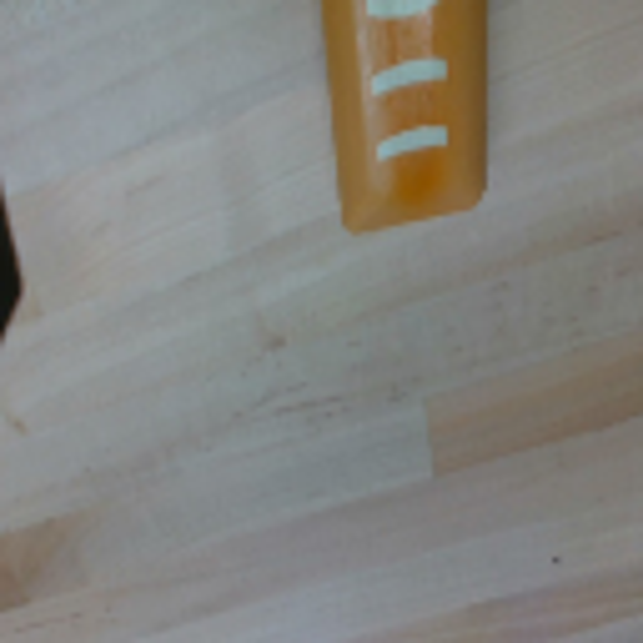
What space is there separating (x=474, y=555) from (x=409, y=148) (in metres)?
0.174

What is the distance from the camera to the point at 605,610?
0.316m

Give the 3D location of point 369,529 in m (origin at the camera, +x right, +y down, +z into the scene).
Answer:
(0.021, 0.072, 0.285)

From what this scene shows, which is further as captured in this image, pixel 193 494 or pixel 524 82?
pixel 193 494

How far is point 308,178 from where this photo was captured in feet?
0.694

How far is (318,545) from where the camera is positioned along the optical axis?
288 millimetres

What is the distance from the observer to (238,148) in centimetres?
20.6

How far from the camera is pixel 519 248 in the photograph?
22.6cm

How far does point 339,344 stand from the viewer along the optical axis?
0.241 meters

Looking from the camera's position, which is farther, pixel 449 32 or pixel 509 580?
pixel 509 580

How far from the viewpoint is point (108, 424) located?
0.253 meters

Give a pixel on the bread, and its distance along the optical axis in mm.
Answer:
[404, 108], 174 mm

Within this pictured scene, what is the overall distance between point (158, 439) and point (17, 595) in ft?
0.337

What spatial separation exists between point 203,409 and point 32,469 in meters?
0.076

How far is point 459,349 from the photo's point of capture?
0.244m

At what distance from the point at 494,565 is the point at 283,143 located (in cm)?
18.7

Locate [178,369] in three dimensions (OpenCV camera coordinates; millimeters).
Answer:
(-56, 14, 243)
